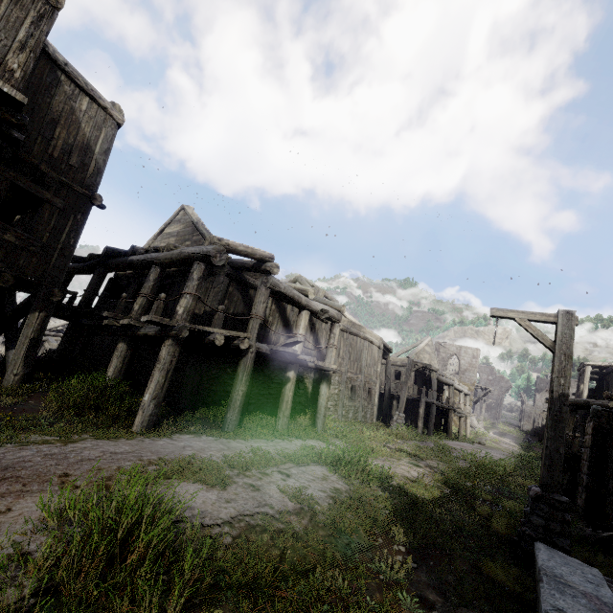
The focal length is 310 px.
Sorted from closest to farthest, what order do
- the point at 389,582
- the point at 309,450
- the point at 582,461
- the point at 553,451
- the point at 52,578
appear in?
the point at 52,578 → the point at 389,582 → the point at 553,451 → the point at 309,450 → the point at 582,461

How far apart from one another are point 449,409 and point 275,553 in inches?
1104

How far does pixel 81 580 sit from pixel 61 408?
5974mm

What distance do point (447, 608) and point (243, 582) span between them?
2.57 meters

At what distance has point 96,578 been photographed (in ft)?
7.95

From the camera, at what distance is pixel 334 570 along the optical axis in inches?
148

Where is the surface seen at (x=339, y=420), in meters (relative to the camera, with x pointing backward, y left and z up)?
(-17.31, -1.87, -6.41)

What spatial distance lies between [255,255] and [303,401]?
808 cm

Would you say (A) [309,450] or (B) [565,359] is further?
(A) [309,450]

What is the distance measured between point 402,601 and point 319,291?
13.5 metres

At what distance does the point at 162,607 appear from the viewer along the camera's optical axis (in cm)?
261

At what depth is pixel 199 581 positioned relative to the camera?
9.55ft

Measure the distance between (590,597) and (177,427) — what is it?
7834mm

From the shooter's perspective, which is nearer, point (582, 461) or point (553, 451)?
point (553, 451)

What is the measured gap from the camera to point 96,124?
8672mm

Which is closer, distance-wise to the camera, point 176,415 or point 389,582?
point 389,582

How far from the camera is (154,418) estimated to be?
7.12 meters

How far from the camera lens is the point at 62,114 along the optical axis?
8.03 metres

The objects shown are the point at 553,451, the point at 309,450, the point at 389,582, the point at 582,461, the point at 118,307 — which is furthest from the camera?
the point at 582,461

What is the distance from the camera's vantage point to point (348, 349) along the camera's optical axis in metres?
18.2

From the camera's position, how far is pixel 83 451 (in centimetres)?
479

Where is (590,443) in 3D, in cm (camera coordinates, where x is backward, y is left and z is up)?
(-1028, -953, -461)

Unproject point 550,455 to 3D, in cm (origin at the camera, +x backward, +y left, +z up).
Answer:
(-582, -463, -283)
